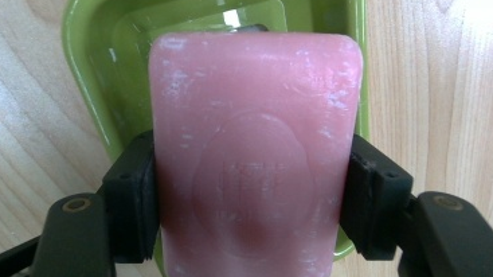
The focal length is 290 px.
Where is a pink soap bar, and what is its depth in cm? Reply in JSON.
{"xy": [254, 90], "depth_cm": 7.2}
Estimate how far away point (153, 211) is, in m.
0.08
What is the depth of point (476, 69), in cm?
14.7
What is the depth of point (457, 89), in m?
0.15
